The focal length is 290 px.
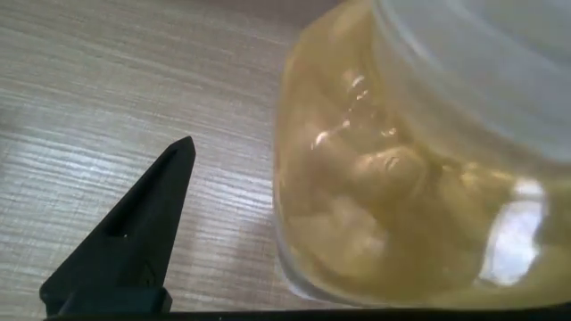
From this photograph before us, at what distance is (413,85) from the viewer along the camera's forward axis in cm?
26.2

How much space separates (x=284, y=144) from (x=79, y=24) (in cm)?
16.6

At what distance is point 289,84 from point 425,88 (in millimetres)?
126

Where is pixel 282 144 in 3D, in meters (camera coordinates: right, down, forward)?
(-0.001, -0.011, 0.212)

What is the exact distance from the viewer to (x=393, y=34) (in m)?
0.269

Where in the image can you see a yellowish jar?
(384, 178)

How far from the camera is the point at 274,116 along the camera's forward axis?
0.217 m

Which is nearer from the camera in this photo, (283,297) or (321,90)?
(283,297)

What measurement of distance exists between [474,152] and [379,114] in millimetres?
88

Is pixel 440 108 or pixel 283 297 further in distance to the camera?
pixel 440 108

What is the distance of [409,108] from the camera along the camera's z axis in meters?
0.255

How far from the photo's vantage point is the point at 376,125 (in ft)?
0.797

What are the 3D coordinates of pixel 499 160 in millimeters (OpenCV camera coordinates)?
(184, 1, 246)

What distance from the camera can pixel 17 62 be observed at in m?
0.180

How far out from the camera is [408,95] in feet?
0.848

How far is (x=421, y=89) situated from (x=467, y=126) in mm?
51

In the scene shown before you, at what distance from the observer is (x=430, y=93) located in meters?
0.260
